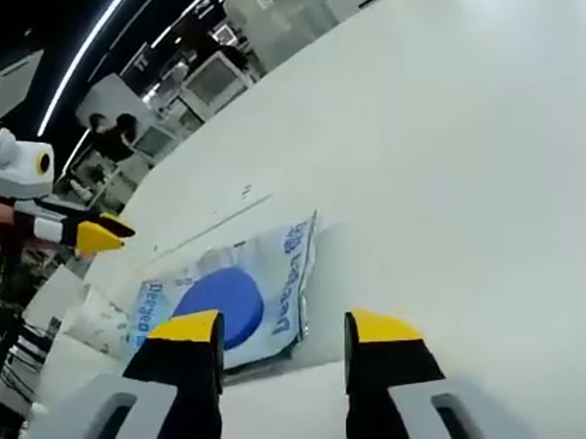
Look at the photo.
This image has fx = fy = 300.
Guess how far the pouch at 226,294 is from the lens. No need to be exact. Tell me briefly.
The range from the camera to the pouch at 226,294 is 9 inches.
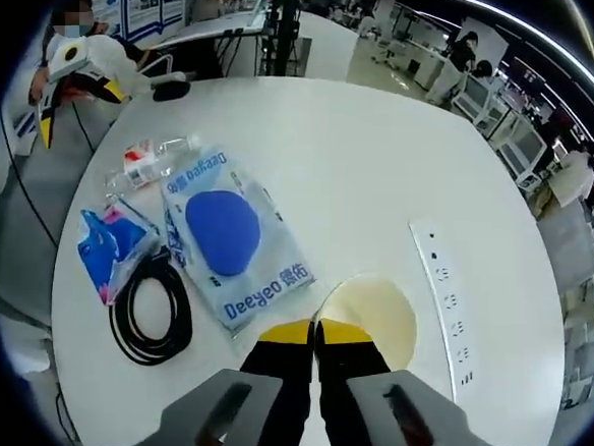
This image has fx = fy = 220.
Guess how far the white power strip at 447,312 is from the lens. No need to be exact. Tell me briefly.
The range from the camera to the white power strip at 447,312 is 9 inches.
